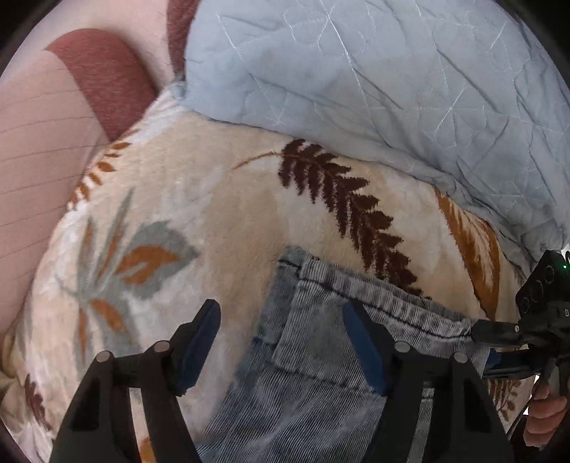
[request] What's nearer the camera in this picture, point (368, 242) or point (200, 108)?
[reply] Point (368, 242)
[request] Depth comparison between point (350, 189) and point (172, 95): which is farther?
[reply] Point (172, 95)
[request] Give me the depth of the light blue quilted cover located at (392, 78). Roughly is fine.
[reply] 12 cm
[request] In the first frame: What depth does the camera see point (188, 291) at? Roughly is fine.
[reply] 13 cm
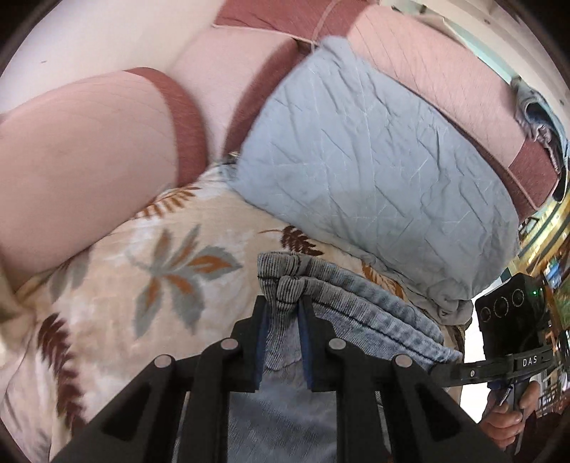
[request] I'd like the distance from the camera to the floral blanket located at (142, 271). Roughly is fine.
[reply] 24 cm
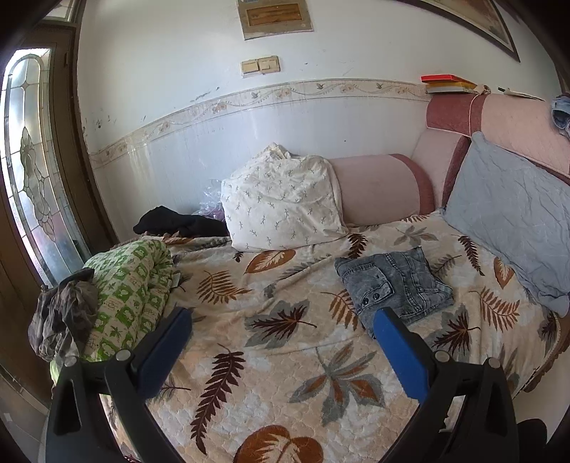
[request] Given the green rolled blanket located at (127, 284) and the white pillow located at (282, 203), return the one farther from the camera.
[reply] The white pillow
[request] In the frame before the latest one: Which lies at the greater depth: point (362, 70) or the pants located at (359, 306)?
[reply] Point (362, 70)
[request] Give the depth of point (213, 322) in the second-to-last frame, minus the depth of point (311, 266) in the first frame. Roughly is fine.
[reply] 10 cm
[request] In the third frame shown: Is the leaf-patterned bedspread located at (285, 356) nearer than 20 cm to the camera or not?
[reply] No
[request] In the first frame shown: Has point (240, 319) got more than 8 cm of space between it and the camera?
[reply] Yes
